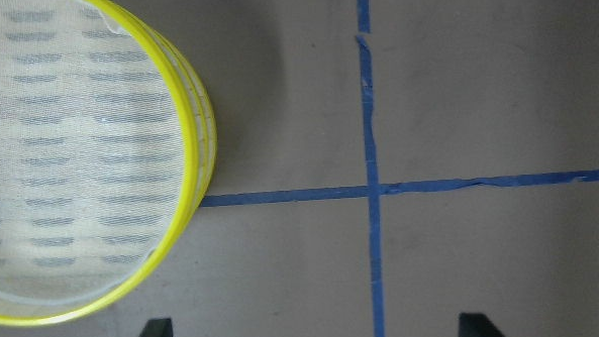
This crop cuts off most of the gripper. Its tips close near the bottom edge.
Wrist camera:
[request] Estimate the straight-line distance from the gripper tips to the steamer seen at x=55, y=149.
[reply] approx. 24.0 cm
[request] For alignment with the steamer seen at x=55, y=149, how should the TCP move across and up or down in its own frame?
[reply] left 16.5 cm, up 4.5 cm
